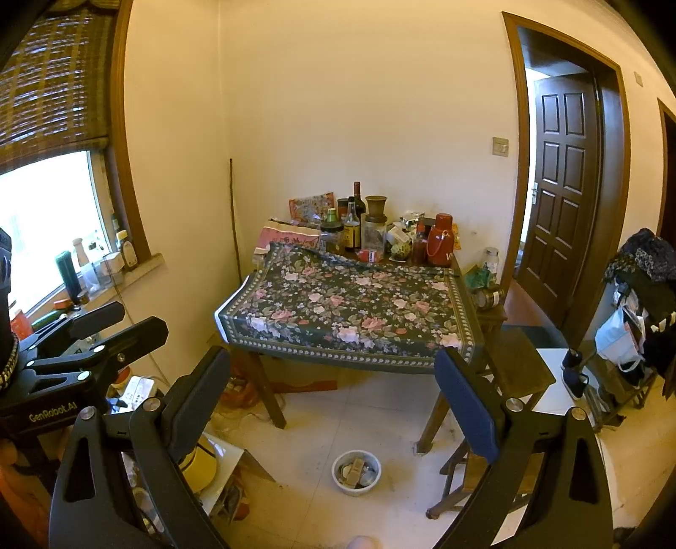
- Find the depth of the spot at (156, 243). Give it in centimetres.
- 92.0 centimetres
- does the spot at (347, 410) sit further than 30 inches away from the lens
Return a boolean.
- True
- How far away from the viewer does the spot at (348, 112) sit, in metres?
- 1.024 metres
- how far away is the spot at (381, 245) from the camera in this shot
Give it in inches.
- 39.5 inches
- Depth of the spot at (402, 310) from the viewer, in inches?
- 27.8 inches
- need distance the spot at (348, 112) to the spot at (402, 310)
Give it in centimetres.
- 91.9 centimetres
